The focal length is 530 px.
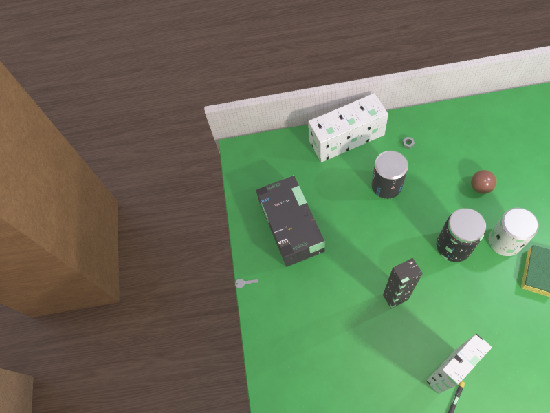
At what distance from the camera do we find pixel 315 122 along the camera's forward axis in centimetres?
127.1

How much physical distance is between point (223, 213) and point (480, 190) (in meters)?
1.33

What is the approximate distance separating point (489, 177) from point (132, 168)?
173.7 cm

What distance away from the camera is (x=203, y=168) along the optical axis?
2.46 meters

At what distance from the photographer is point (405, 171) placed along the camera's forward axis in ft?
3.87

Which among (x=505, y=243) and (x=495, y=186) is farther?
(x=495, y=186)

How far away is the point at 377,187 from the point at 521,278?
373 mm

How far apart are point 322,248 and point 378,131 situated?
341 millimetres

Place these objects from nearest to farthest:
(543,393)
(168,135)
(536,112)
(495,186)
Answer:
(543,393), (495,186), (536,112), (168,135)

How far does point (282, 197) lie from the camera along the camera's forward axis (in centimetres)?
122.5

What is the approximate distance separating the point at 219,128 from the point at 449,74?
0.59 m

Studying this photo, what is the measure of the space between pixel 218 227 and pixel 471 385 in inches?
56.25

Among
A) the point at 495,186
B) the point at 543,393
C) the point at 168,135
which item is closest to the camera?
the point at 543,393

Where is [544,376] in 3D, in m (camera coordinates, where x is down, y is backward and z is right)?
(0.348, -1.077, 0.551)

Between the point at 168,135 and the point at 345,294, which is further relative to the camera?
the point at 168,135

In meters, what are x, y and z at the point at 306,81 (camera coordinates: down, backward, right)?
(-0.620, -2.614, 0.155)

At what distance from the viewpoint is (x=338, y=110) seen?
1280 mm

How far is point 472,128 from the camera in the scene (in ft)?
4.38

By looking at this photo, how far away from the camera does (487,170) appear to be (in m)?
1.28

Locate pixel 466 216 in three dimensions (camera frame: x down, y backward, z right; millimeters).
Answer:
(21, -1097, 399)

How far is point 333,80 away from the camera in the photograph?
260.2cm

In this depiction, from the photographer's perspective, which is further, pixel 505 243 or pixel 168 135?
pixel 168 135

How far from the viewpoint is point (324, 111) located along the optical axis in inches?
53.33
